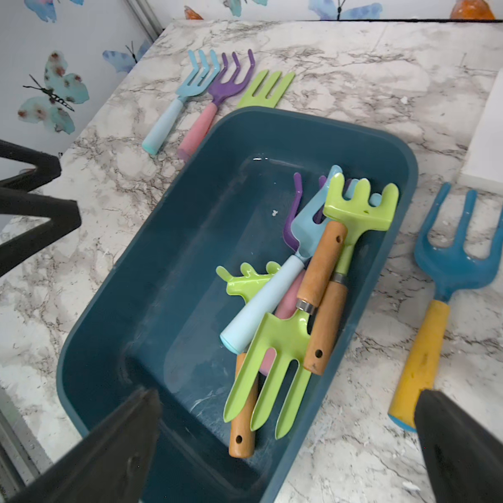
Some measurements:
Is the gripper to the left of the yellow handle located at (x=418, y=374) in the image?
yes

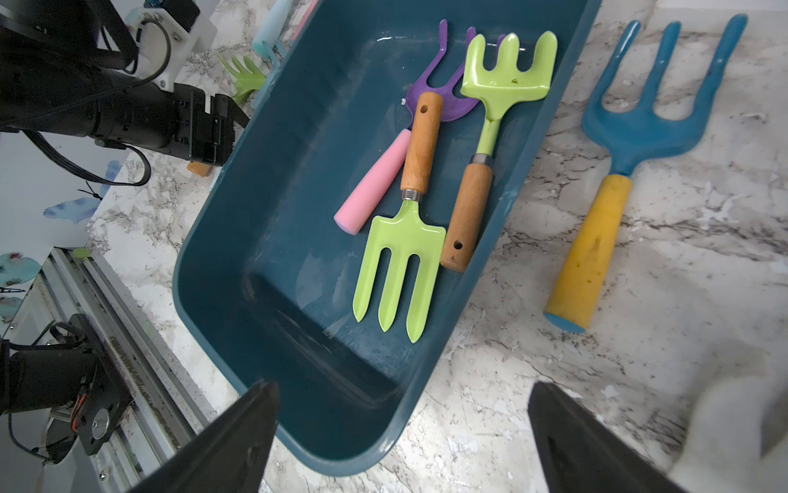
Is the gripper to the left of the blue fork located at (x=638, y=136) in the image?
yes

